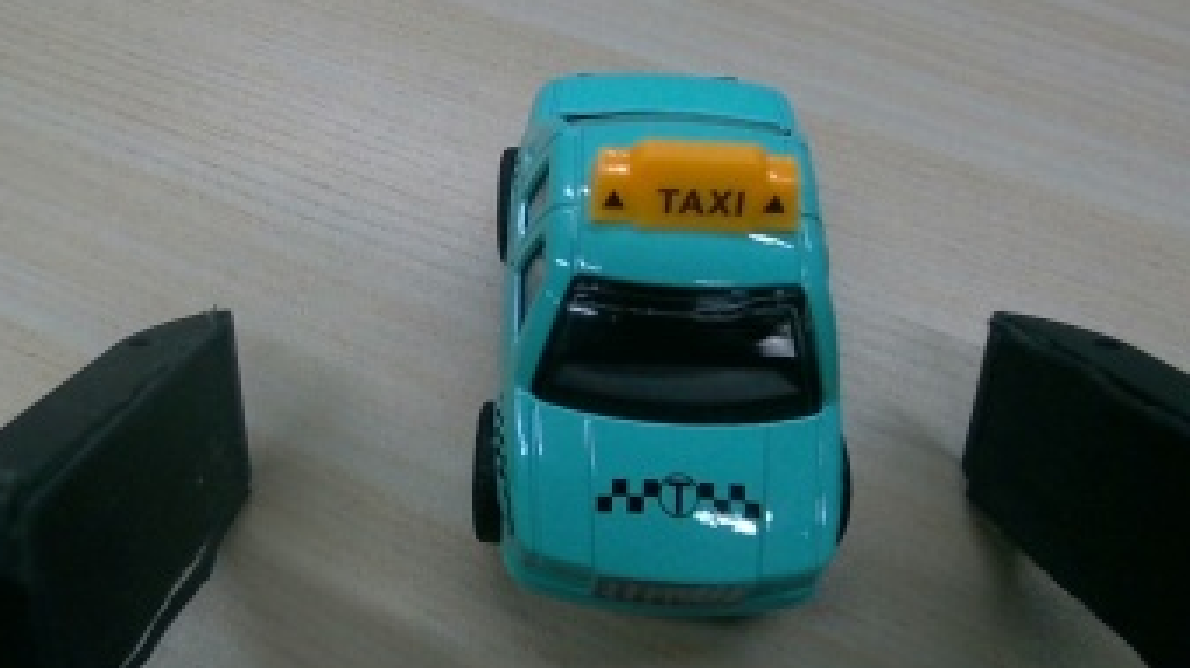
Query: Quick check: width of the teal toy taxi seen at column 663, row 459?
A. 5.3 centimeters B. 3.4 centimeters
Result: B
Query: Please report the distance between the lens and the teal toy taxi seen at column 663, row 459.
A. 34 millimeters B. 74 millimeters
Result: B
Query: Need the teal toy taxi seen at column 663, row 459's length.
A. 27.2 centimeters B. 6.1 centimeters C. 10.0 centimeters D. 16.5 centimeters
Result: B
